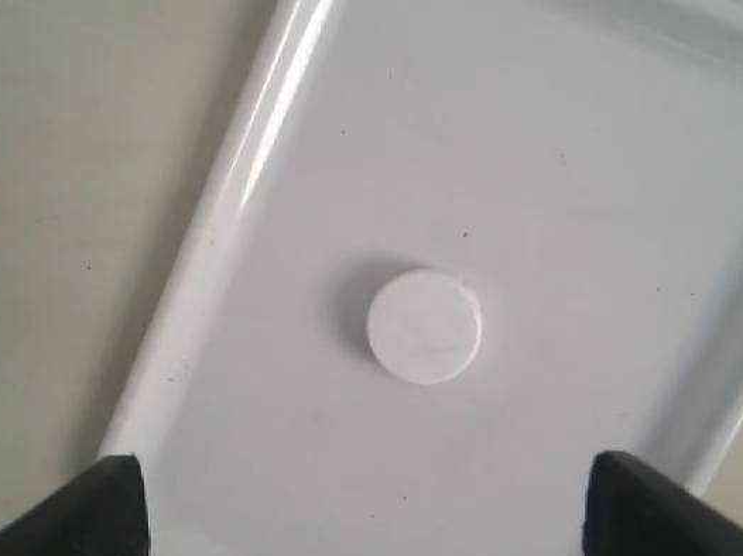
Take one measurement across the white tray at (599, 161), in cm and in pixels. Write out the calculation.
Physical size ≈ 20.0 cm
Opposite edges: (201, 204), (742, 419)
Apparent size = √((742 − 201)² + (419 − 204)²) = 582 px
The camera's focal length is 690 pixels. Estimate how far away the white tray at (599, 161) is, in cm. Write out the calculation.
Distance = focal length × physical size / apparent size = 690 × 20.0 / 582 = 23.7 cm
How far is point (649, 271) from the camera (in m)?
0.237
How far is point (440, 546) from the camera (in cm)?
26.1
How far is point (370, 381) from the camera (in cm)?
25.9
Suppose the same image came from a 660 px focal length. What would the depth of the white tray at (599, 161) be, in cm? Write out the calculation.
Distance = focal length × physical size / apparent size = 660 × 20.0 / 582 = 22.7 cm
